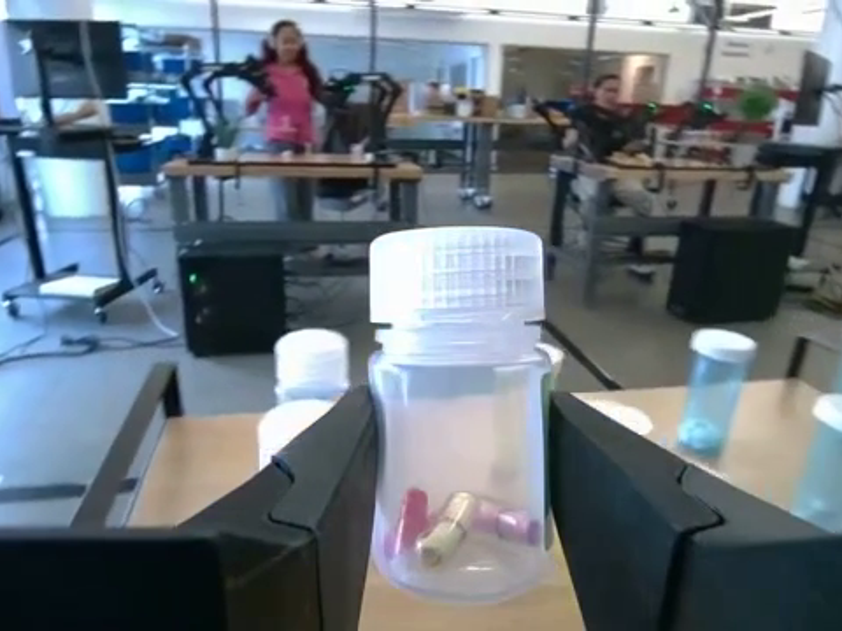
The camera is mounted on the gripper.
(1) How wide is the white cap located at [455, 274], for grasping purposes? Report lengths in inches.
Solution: Just about 0.6 in.
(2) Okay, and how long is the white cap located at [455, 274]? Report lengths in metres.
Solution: Looks like 0.031 m.
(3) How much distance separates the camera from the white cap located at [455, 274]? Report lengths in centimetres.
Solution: Looks like 9.7 cm.
